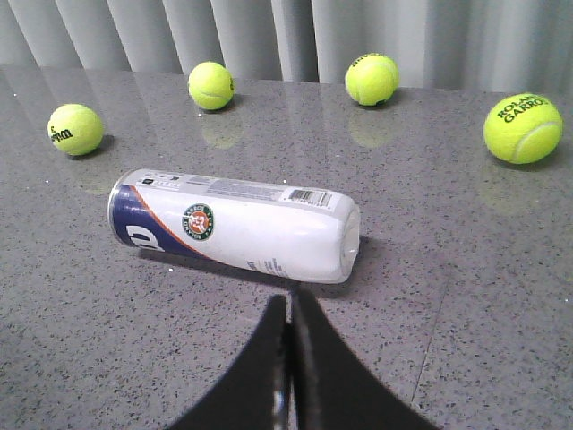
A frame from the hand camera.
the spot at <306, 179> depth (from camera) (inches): 19.0
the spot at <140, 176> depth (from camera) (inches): 15.2
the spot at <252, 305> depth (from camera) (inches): 13.8
